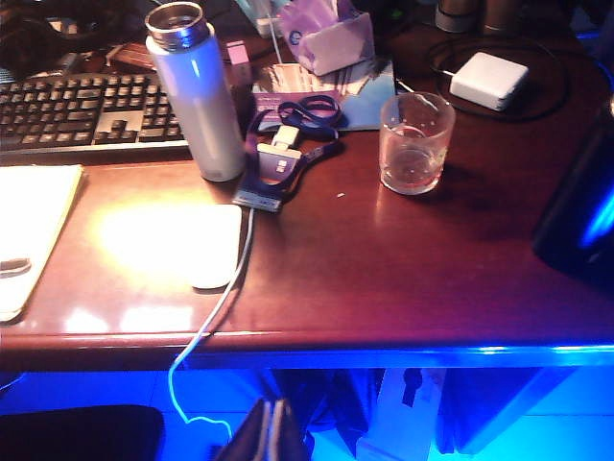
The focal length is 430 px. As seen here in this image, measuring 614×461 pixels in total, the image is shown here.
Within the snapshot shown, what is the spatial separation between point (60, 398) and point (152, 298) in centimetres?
106.6

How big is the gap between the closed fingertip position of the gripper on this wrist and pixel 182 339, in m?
0.36

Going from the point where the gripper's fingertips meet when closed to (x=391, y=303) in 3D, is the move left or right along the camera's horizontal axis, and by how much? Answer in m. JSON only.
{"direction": "right", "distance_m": 0.086}

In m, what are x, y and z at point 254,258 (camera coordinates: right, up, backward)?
(-0.066, -0.030, -0.474)

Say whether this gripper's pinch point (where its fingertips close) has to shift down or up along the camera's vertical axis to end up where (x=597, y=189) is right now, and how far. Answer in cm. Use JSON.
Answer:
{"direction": "up", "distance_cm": 7.2}

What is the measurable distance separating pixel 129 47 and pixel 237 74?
201 mm

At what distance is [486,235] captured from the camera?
475 millimetres

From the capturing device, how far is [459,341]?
408 mm

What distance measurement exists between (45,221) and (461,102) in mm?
550

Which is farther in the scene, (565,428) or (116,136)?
(565,428)

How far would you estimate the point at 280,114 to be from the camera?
0.59 metres

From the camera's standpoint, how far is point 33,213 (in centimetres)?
51.7

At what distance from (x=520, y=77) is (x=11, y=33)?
70.7cm

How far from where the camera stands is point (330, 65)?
0.62 metres

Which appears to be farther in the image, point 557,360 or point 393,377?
point 393,377

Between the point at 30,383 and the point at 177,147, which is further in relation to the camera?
the point at 30,383

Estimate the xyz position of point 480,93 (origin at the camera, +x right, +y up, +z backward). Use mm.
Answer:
(219, 183, -582)

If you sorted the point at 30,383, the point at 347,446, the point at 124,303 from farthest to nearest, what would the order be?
1. the point at 30,383
2. the point at 347,446
3. the point at 124,303

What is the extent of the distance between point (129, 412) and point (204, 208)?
366mm

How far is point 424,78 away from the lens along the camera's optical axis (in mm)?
636

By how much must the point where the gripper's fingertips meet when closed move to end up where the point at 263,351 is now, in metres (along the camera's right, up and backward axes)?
(-0.041, -0.078, -0.330)

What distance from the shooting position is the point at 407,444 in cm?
95.6

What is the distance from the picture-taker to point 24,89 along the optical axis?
2.027 feet

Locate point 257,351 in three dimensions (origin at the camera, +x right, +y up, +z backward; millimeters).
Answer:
(-56, -118, -426)

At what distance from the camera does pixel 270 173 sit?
53.7 cm

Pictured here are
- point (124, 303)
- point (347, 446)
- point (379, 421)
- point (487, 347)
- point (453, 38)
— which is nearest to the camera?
point (487, 347)

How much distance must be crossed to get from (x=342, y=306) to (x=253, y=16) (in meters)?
0.54
